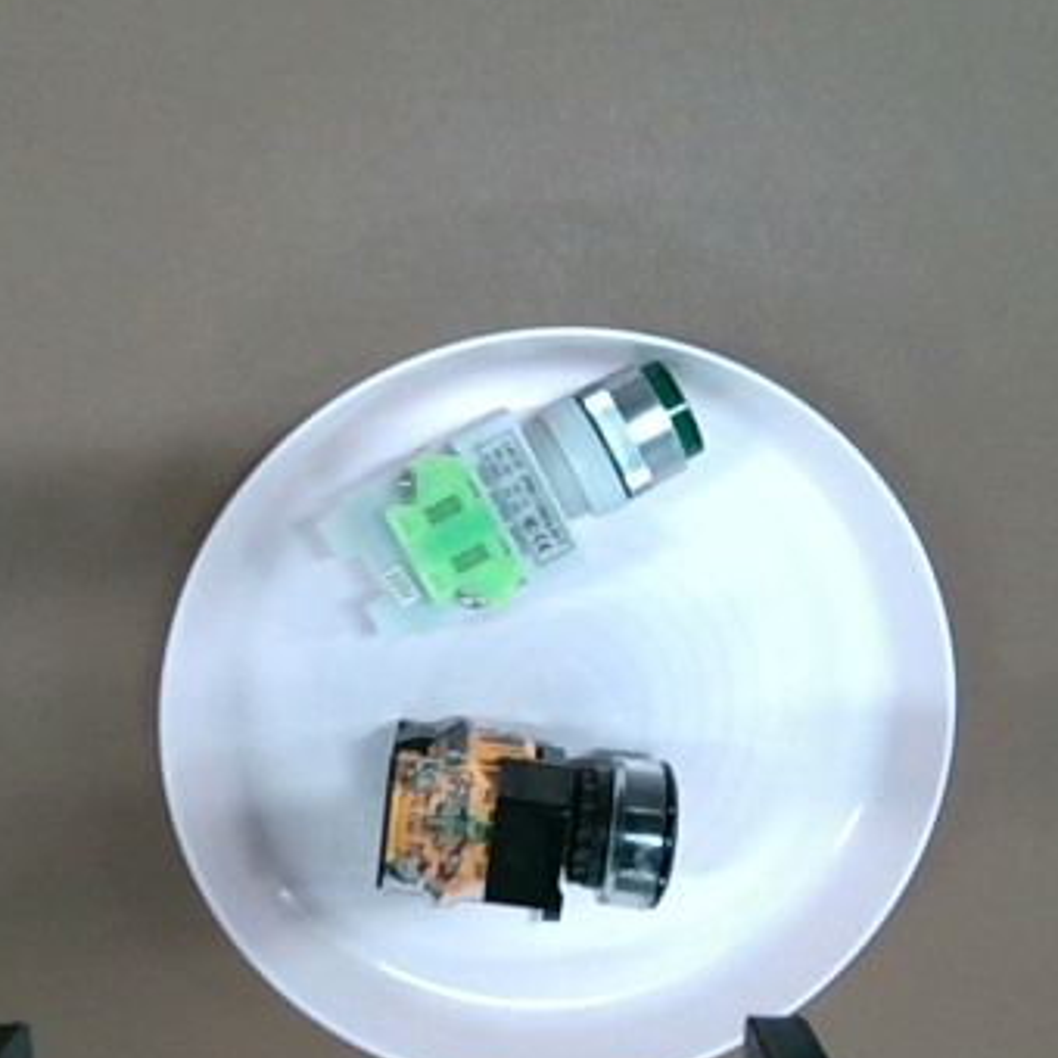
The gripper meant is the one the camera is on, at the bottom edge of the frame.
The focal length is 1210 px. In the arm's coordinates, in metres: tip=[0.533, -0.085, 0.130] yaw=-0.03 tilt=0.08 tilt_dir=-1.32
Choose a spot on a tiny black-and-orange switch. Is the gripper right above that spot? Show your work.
Tiny black-and-orange switch: pixel (518, 826)
Going straight down, the gripper lands at: (403, 772)
Error right in the picture ≈ 0.025 m
Error up in the picture ≈ -0.012 m
Picture right, in the arm's axes = (cos(yaw), sin(yaw)) = (cos(-0.03), sin(-0.03)) = (1.000, -0.030)
Picture up, in the arm's axes = (-sin(yaw), cos(yaw)) = (0.030, 1.000)
Move = error right * picture right + error up * picture up = 0.025 * (1.000, -0.030) + (-0.012) * (0.030, 1.000) = (0.025, -0.013) m
Goal = tip + move = (0.533, -0.085) + (0.025, -0.013) = (0.558, -0.098) m
Distance to move = sqrt(0.025^2 + (-0.013)^2) = 0.028 m
Lined up (within 0.02 m)? 0.028 >= 0.02, so no
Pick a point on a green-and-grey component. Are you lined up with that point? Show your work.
Green-and-grey component: pixel (511, 505)
Going straight down, the gripper lands at: (403, 772)
Error right in the picture ≈ 0.024 m
Error up in the picture ≈ 0.061 m
Picture right, in the arm's axes = (cos(yaw), sin(yaw)) = (cos(-0.03), sin(-0.03)) = (1.000, -0.030)
Picture up, in the arm's axes = (-sin(yaw), cos(yaw)) = (0.030, 1.000)
Move = error right * picture right + error up * picture up = 0.024 * (1.000, -0.030) + 0.061 * (0.030, 1.000) = (0.026, 0.060) m
Goal = tip + move = (0.533, -0.085) + (0.026, 0.060) = (0.559, -0.025) m
Distance to move = sqrt(0.026^2 + 0.060^2) = 0.065 m
Lined up (within 0.02 m)? 0.065 >= 0.02, so no
